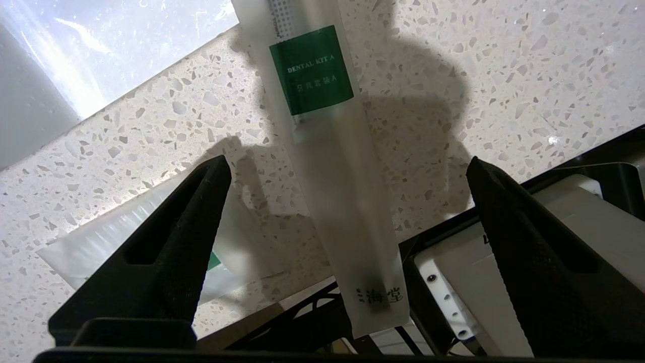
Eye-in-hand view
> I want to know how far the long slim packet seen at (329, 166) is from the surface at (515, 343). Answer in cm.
about 19.9 cm
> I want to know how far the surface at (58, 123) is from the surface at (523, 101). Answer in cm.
about 20.6 cm
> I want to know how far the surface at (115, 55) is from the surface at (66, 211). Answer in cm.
about 8.0 cm
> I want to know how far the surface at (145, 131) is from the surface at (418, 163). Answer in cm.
about 12.6 cm
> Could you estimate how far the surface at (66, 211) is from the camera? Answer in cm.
about 15.5 cm
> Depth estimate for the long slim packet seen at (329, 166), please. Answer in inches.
about 5.7 in
